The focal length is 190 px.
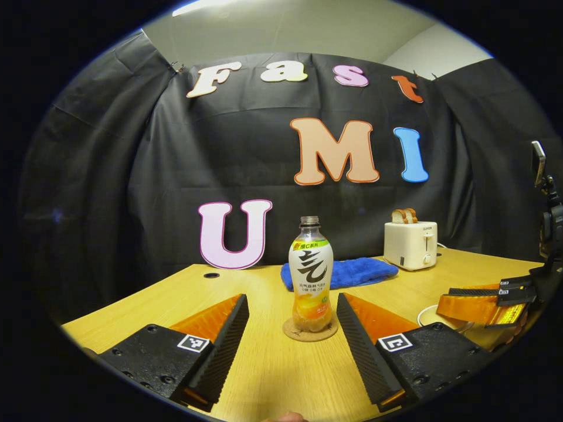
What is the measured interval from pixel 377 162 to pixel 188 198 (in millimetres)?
781

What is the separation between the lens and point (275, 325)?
0.885 ft

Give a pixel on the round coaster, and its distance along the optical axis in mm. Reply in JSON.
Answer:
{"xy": [310, 332], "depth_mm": 232}

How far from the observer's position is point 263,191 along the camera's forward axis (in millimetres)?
685

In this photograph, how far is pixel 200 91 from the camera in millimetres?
682

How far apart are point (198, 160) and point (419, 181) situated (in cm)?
94.7

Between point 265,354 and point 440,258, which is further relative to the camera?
point 440,258

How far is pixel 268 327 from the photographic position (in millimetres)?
263

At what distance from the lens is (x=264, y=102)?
69.2 cm

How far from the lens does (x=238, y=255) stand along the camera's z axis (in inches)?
25.65

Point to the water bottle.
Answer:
(311,274)

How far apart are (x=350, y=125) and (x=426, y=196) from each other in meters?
0.492

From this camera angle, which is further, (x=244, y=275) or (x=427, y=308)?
(x=244, y=275)

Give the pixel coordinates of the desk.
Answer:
(282,375)

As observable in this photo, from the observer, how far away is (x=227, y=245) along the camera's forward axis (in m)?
0.680

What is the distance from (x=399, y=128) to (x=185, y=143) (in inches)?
37.72

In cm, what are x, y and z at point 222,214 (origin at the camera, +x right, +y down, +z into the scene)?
(-22.1, 1.3, 67.8)

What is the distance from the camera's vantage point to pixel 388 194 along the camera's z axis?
26.63 inches

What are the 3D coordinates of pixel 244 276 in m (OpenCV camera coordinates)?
(-0.119, 0.235, 0.558)

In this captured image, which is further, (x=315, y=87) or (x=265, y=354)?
(x=315, y=87)
